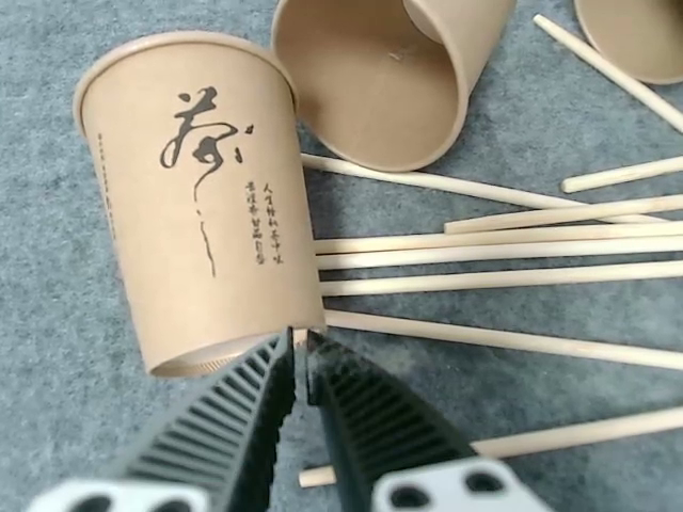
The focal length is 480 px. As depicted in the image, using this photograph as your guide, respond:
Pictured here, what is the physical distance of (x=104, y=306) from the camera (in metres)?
0.160

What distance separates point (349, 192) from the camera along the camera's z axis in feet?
0.555

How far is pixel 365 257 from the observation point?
15.6cm

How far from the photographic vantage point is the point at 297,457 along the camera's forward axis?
0.489ft

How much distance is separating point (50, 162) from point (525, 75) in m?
0.175

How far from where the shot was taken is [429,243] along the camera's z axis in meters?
0.159

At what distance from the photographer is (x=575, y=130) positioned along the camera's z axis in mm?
172

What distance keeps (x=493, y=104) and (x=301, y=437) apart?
13.4cm

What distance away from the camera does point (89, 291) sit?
6.35 inches

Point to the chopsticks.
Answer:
(480, 257)

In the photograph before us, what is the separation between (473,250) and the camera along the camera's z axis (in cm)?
15.7

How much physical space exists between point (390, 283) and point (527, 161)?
0.220ft

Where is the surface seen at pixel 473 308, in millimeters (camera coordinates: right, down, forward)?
(47, 19, 160)

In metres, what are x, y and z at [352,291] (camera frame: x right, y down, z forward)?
(0.007, 0.013, 0.156)

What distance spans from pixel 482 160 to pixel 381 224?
4.4 centimetres
